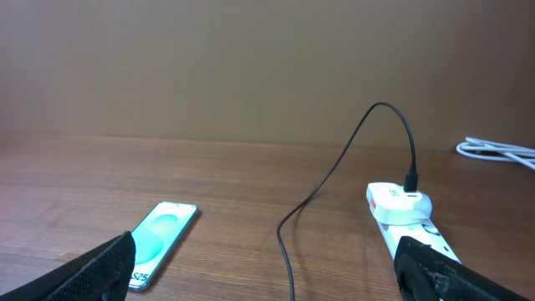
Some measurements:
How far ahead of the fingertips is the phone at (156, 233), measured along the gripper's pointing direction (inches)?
8.4

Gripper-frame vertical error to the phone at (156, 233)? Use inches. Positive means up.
-7.3

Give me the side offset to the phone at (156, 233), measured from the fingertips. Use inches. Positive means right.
-5.8

